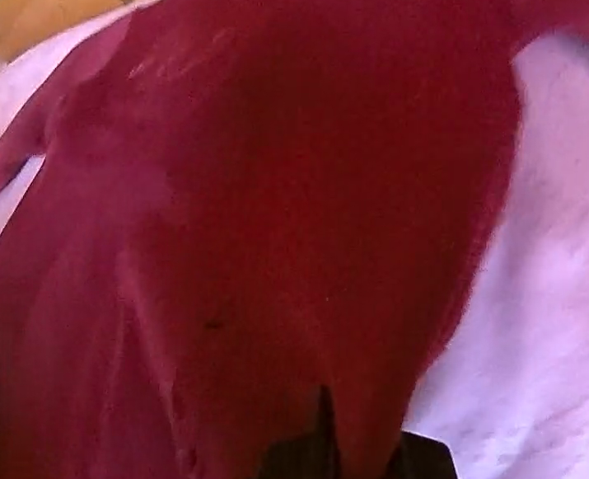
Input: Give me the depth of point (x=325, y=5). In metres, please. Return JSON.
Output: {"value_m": 0.323}
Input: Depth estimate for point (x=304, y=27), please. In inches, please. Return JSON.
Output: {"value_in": 12.3}
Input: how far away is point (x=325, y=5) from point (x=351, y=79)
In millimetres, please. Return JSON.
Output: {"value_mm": 100}
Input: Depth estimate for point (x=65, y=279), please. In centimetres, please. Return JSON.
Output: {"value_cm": 30.3}
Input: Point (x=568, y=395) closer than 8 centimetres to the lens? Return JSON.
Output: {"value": false}
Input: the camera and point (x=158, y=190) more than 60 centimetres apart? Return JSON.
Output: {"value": false}
